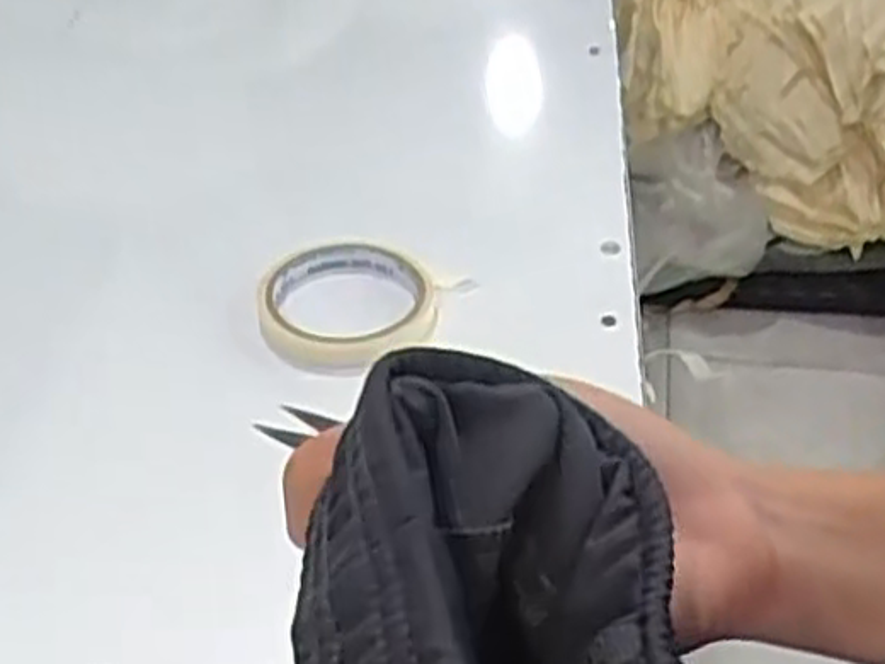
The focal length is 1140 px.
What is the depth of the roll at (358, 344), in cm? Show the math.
Edge pixels: (258, 287), (477, 287)
Physical size ≈ 11.4 cm
Size in the image = 477 - 258 = 219 px
Distance from the camera = focal length · physical size / size in the image = 1140 · 11.4 / 219 = 59.3 cm
